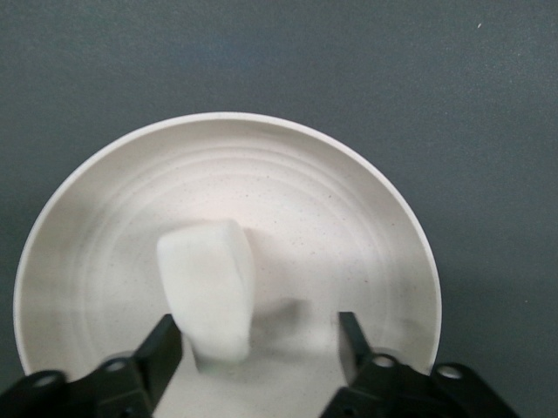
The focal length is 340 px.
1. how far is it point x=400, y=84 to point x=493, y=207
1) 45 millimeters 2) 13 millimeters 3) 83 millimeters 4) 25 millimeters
3
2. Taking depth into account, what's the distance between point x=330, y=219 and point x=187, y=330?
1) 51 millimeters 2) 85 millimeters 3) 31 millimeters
2
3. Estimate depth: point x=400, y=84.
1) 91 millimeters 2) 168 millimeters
2
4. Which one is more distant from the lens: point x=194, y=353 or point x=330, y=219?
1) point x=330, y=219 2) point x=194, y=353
1
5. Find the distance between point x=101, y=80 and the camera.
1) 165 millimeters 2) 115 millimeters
1
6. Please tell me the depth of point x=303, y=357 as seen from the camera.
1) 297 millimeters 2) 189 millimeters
2
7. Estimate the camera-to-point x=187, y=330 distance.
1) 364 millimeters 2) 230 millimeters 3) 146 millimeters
3
